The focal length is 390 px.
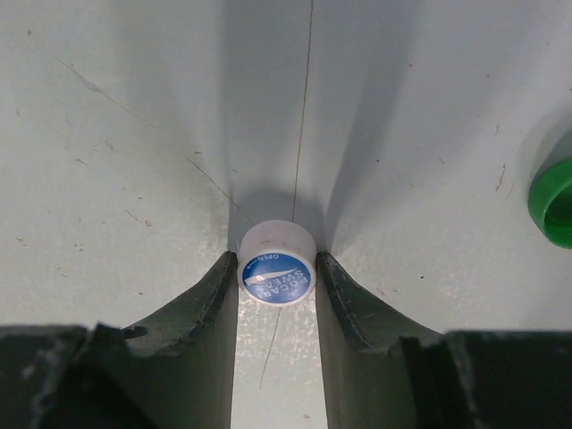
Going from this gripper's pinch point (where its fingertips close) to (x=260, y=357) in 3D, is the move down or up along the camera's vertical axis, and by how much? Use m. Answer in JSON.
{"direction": "down", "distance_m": 0.052}

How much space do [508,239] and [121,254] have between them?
0.487 feet

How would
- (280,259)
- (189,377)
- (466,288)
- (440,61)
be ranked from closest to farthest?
(189,377), (440,61), (280,259), (466,288)

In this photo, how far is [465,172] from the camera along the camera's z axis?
0.418 ft

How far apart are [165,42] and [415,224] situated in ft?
0.33

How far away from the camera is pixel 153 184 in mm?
135

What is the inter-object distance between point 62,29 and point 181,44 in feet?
0.11

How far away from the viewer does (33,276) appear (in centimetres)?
16.3

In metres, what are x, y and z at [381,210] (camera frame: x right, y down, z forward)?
(0.034, -0.001, 0.137)

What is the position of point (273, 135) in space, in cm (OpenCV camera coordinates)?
(-0.4, -2.5, 12.3)

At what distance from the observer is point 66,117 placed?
0.400 ft

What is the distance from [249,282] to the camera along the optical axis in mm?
134

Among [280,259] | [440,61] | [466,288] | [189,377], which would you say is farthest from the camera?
[466,288]

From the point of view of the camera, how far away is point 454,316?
0.17 metres

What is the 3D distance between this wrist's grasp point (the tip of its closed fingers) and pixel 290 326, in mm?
40

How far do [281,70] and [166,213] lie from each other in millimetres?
66

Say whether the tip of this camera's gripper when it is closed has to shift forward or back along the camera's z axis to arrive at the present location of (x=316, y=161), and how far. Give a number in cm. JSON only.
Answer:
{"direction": "back", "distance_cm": 2.2}

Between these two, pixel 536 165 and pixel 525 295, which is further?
pixel 525 295

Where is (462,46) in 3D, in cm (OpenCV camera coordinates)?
(4.9, -4.6, 10.6)

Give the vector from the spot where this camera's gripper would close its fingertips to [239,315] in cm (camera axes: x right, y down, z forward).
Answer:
(-1.7, 2.6, 2.1)

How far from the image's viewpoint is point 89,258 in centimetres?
15.5

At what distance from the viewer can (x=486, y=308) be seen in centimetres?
16.2

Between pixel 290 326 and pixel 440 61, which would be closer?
pixel 440 61

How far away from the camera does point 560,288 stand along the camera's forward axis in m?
0.15

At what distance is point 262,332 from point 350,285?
8.3 cm

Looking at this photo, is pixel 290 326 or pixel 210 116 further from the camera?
pixel 290 326

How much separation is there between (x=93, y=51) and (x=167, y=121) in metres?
0.03
